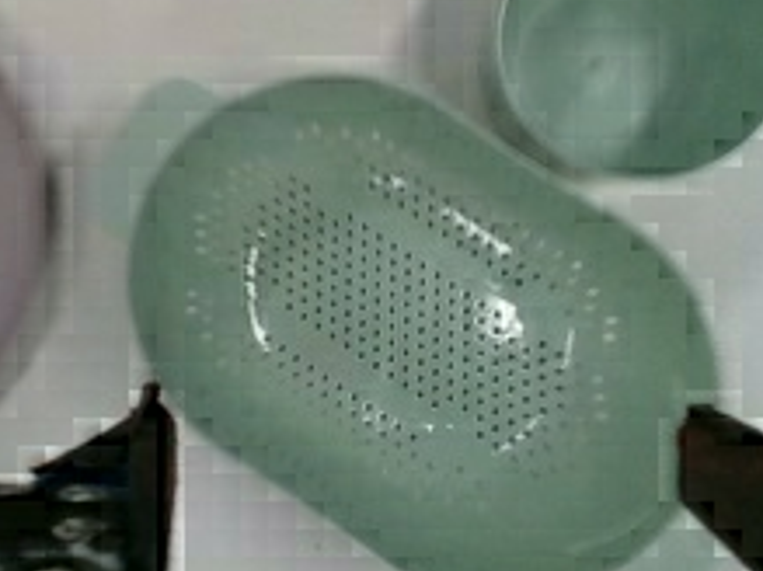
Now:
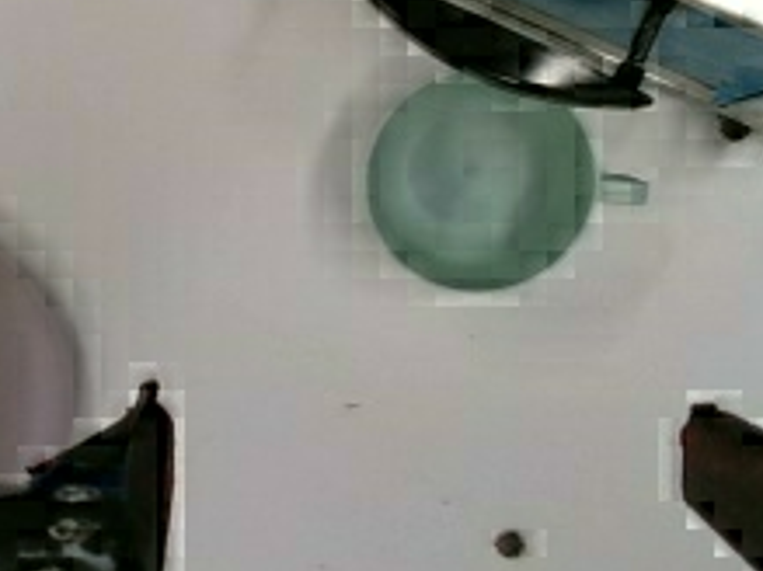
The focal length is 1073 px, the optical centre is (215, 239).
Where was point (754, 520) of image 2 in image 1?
on the gripper
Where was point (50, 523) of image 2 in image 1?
on the gripper
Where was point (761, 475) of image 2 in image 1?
on the gripper
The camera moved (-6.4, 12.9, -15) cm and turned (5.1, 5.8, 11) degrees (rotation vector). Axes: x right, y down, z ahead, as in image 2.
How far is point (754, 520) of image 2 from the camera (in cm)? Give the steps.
Match in image 1: it moves with the camera, so can't triangulate
Depth by eye ≈ 15.2 cm
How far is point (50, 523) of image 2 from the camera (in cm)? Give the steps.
Match in image 1: it moves with the camera, so can't triangulate
Depth by eye ≈ 11.5 cm
